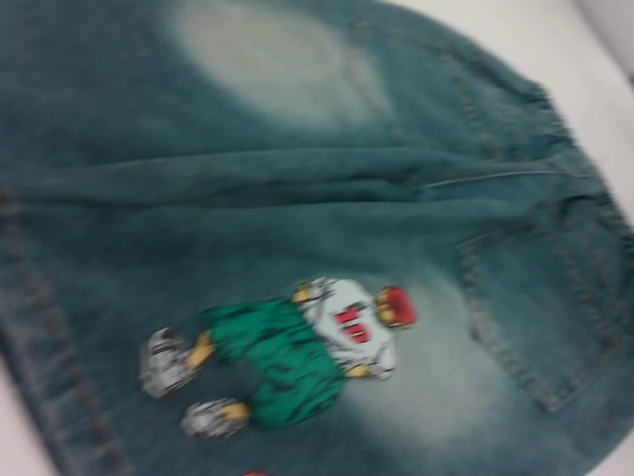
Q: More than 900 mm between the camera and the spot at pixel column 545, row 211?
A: no
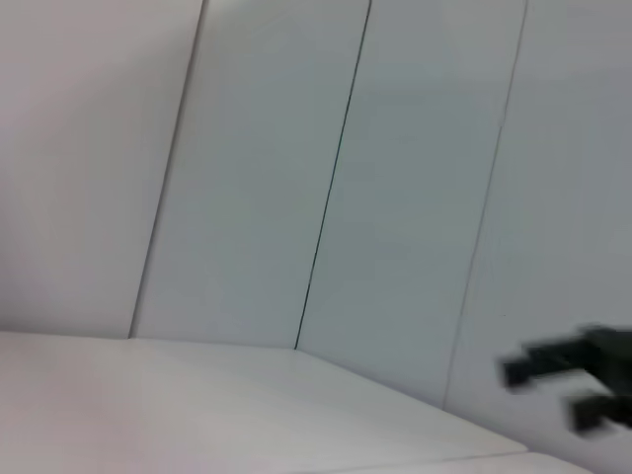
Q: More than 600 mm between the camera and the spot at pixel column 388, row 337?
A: yes
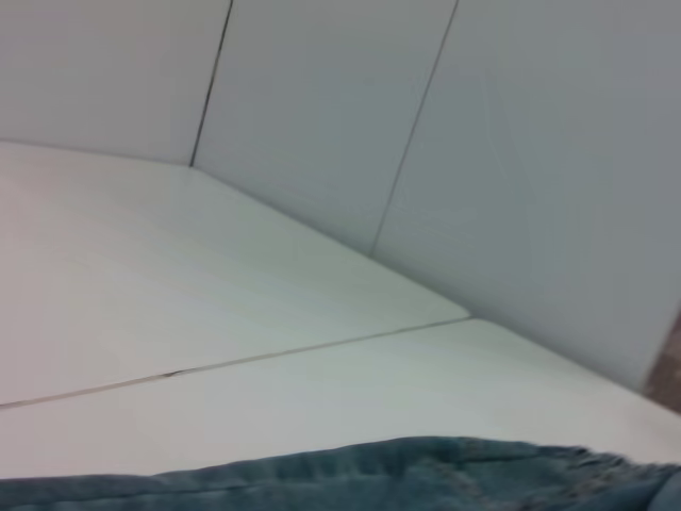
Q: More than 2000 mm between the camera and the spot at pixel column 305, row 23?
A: no
